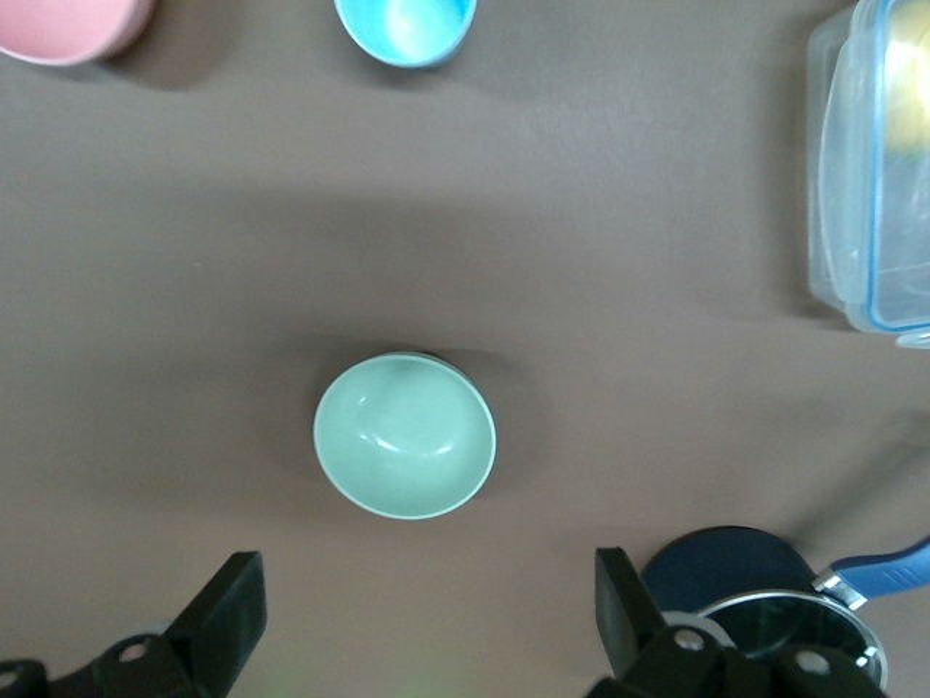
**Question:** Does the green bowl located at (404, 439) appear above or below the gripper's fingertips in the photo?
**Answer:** Above.

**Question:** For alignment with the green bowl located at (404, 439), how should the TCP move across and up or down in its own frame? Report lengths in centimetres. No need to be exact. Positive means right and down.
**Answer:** -4, 5

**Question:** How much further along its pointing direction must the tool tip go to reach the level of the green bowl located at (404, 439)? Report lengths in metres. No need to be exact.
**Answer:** 0.29

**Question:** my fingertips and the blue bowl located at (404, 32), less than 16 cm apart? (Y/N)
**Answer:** N.

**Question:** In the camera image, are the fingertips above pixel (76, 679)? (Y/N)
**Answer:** Y.

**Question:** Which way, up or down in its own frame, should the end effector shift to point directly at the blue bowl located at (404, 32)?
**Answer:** up

